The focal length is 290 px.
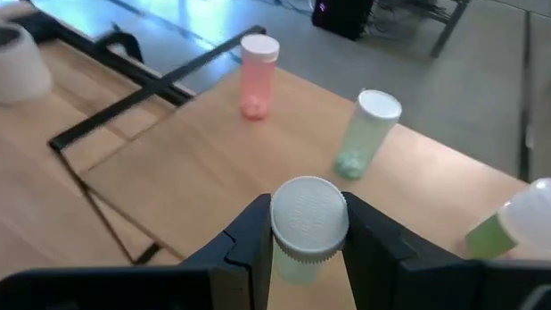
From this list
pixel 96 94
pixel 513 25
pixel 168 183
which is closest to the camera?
pixel 168 183

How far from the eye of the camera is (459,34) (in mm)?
2971

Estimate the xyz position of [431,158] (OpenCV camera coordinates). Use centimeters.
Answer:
(13.1, 0.3, 23.9)

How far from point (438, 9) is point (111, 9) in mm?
3000

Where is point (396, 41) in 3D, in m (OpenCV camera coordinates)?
(1.149, -1.076, 2.712)

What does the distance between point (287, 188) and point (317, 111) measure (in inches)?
7.01

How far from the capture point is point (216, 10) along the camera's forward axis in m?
2.746

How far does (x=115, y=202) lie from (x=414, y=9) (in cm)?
330.6

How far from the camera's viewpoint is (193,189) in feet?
0.610

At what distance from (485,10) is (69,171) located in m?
4.677

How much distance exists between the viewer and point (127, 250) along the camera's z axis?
11.36 inches

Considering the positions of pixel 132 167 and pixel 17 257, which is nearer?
pixel 132 167

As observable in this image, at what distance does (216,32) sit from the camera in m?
2.448

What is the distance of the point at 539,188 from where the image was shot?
14.1 cm

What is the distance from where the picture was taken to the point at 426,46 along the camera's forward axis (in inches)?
106.32

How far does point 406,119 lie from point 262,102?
1.900 metres

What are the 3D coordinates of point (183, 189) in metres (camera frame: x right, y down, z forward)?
(-0.059, 0.022, 0.185)

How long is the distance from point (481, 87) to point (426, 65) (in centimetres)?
45.7

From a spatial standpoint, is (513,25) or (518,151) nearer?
(518,151)

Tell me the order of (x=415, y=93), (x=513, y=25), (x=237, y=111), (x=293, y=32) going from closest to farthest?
(x=237, y=111), (x=415, y=93), (x=293, y=32), (x=513, y=25)

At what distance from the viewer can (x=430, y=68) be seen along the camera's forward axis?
2424mm

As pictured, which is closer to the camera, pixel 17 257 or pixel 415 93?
pixel 17 257

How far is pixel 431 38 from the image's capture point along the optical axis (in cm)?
283.7
